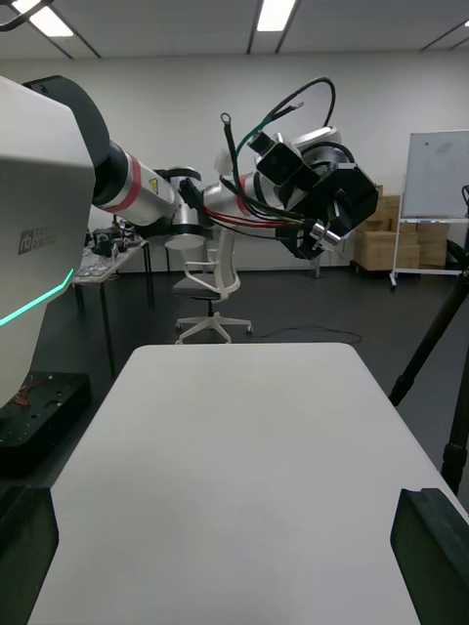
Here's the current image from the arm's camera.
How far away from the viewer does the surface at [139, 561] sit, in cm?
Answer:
That's 57.2cm.
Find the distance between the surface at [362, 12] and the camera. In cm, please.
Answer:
362.4cm, roughly.
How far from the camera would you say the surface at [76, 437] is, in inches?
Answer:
79.3in, roughly.
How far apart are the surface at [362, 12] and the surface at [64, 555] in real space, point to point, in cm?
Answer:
Close to 470.4cm.
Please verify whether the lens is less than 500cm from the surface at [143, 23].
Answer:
yes
